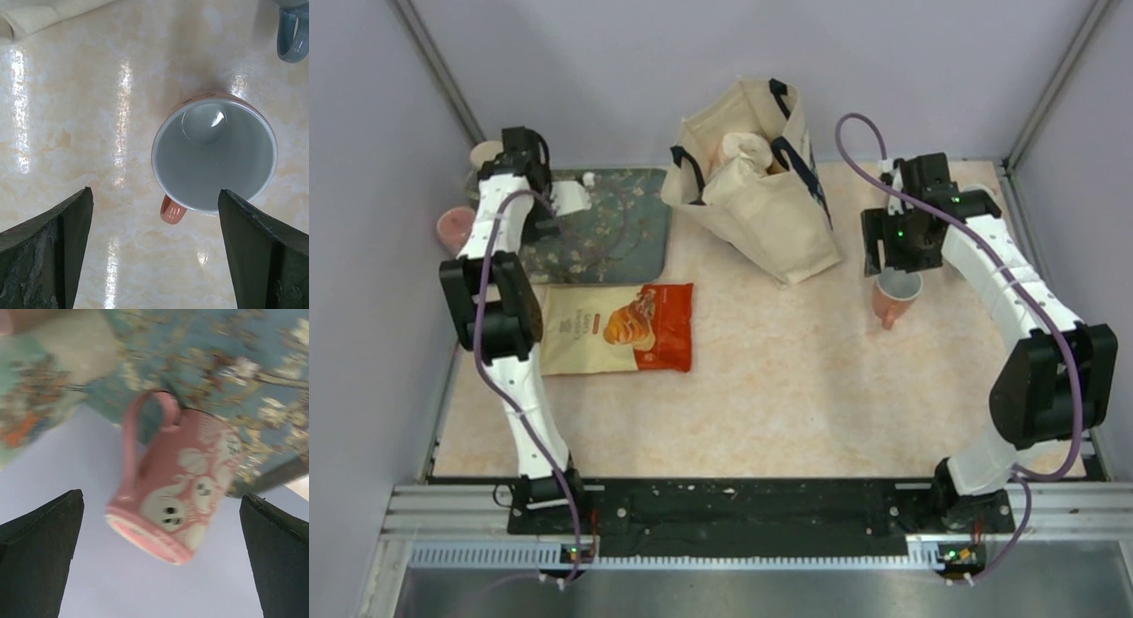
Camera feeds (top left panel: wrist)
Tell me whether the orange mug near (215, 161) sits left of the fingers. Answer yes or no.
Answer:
No
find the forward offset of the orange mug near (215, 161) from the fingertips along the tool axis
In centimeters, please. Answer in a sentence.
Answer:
Counting only the direction the gripper points, the orange mug near (215, 161) is ahead of the jaw tips by 7.6cm.
